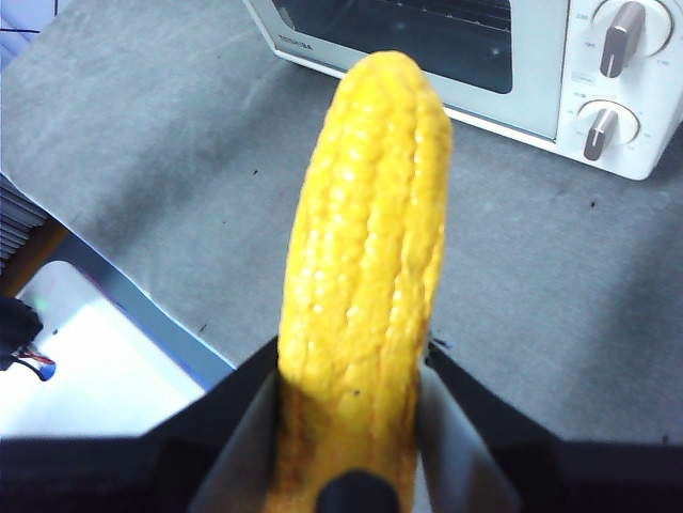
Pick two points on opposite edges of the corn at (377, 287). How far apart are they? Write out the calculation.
Real size: about 3.3 cm
Opposite edges: (285, 276), (433, 294)
Size in pixels = sqrt((433 - 285)^2 + (294 - 276)^2) = 149 px
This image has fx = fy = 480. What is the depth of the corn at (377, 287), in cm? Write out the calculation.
Depth = focal length * real size / size in pixels = 480 * 3.3 / 149 = 10.6 cm
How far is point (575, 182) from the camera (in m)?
0.376
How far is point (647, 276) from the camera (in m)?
0.333
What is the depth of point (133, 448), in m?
0.057
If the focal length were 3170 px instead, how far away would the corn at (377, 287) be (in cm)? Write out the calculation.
Depth = focal length * real size / size in pixels = 3170 * 3.3 / 149 = 70.2 cm
